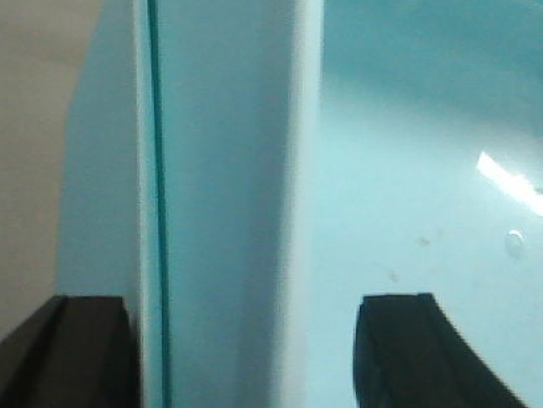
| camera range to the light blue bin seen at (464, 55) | 243 millimeters |
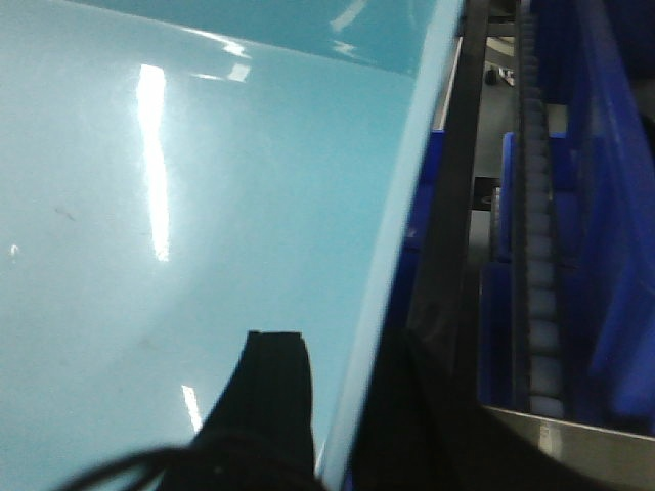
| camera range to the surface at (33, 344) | 187 millimeters |
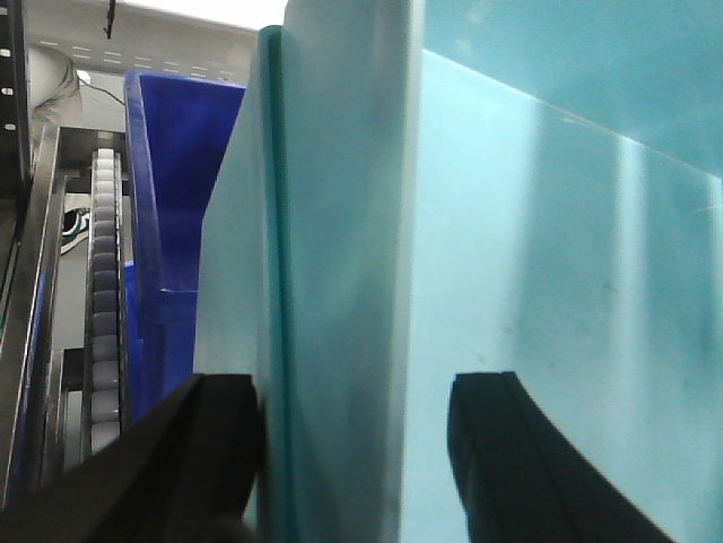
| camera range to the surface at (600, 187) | 256 millimeters |
